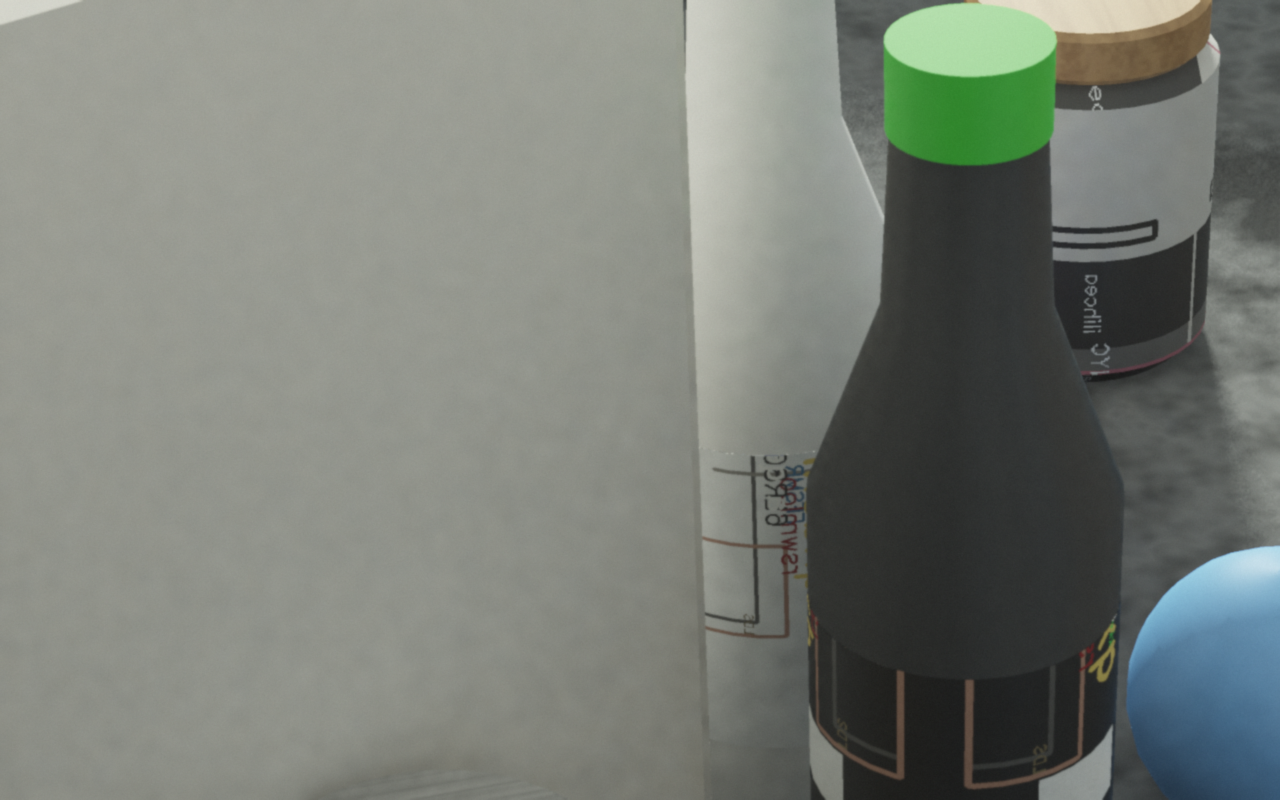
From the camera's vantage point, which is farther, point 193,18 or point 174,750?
point 174,750

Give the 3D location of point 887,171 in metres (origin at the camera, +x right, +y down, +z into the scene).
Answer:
(0.044, -0.041, 0.595)

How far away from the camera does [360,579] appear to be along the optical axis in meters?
0.594

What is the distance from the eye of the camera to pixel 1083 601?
61.8 cm

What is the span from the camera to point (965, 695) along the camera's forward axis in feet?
2.032

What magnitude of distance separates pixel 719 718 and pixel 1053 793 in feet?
0.355

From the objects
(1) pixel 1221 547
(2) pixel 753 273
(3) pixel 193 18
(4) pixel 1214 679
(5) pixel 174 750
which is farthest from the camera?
(1) pixel 1221 547

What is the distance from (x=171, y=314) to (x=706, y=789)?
0.181 metres

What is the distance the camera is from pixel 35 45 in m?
0.511

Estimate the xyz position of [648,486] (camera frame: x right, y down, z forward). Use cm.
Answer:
(0.2, 1.6, 62.6)

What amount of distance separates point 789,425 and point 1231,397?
0.271m

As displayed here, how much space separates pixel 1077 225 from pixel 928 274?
1.028 ft

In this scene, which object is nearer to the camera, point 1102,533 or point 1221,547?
point 1102,533

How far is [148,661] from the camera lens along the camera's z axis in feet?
1.883

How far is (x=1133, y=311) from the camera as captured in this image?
91.3cm

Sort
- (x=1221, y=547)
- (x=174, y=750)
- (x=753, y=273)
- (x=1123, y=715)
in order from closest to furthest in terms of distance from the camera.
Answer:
(x=174, y=750), (x=753, y=273), (x=1123, y=715), (x=1221, y=547)

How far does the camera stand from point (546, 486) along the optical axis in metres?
0.611

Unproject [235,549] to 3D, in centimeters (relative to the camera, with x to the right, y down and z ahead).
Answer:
(-7.0, 2.6, 57.5)

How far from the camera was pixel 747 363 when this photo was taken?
0.676 metres

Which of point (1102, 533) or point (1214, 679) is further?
point (1214, 679)

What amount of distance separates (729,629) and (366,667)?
12.8cm

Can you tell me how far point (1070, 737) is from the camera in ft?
2.074

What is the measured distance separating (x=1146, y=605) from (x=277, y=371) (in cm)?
33.5
